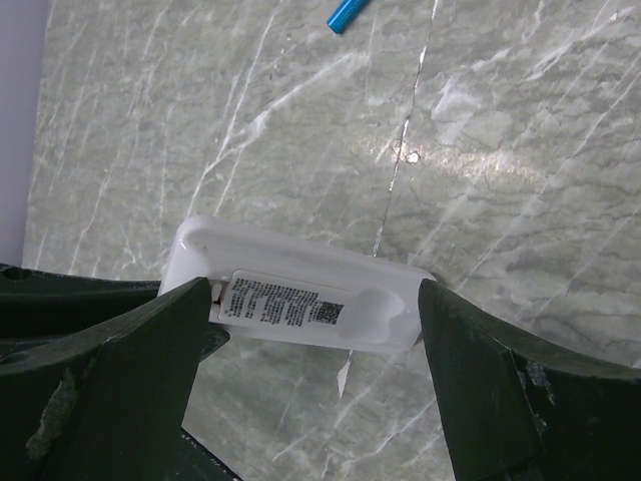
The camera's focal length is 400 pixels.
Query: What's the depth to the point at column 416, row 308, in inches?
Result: 8.0
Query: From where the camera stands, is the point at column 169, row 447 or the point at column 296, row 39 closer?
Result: point at column 169, row 447
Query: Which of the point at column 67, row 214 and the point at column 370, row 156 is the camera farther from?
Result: point at column 67, row 214
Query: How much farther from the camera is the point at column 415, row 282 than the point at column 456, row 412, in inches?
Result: 3.6
